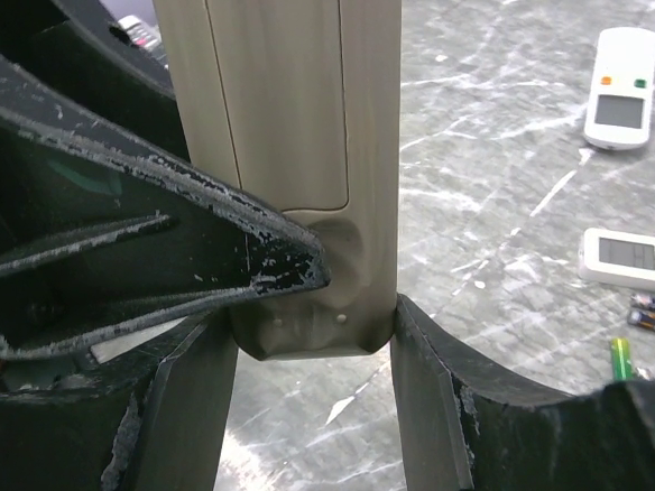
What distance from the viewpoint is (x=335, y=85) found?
92 millimetres

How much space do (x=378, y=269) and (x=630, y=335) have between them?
278 millimetres

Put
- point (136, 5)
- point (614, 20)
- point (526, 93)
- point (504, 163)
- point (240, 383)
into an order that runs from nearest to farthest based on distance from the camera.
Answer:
point (240, 383) → point (504, 163) → point (526, 93) → point (614, 20) → point (136, 5)

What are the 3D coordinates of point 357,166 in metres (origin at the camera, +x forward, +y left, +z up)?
(0.101, -0.007, 0.018)

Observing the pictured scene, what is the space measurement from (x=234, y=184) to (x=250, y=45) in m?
0.03

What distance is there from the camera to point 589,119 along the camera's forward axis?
1.233 ft

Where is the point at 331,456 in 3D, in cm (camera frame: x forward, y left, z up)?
(29.3, -0.3, -14.1)

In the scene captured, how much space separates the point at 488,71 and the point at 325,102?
0.41 meters

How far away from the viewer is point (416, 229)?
14.46 inches

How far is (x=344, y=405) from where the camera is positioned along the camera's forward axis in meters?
0.31

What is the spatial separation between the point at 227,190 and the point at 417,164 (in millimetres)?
326

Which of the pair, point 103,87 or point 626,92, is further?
point 626,92

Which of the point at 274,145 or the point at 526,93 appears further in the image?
the point at 526,93

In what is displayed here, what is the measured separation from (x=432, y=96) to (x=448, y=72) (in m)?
0.04

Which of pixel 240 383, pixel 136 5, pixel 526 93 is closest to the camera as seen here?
pixel 240 383

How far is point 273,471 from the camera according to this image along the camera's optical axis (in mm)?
292

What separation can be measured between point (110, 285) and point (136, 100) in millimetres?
49

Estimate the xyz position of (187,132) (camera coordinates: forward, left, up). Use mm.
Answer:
(100, 32, 25)

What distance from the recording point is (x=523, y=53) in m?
0.45

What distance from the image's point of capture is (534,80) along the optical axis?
429mm

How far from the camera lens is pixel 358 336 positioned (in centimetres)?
10.3

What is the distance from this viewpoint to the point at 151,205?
0.10 meters

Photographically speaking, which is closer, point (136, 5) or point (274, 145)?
point (274, 145)
